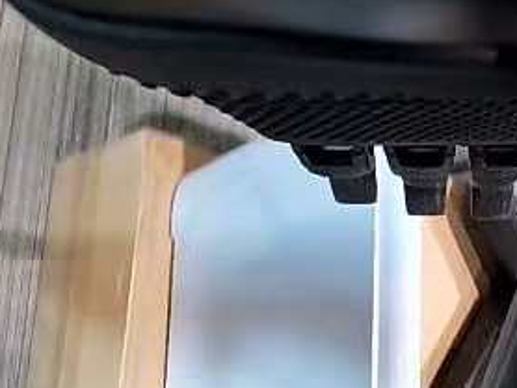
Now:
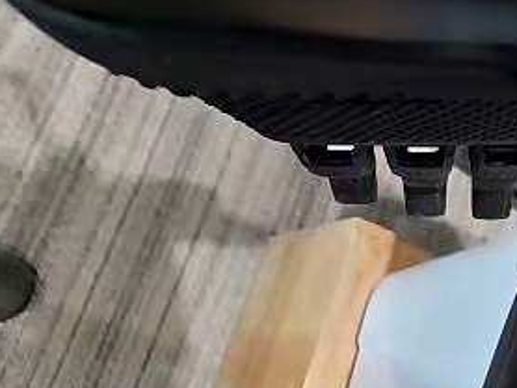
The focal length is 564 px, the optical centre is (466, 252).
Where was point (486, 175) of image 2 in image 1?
on the gripper
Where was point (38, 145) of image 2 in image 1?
out of view
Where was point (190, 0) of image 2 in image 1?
on the gripper
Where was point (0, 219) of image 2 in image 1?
out of view
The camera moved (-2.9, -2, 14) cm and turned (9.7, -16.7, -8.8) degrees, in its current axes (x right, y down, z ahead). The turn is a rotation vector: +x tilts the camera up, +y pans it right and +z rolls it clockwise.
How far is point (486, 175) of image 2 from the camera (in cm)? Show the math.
Match in image 1: it moves with the camera, so can't triangulate
Depth ≈ 15.1 cm
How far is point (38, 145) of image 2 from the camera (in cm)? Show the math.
Match in image 1: out of view, so can't triangulate
Depth ≈ 47.1 cm
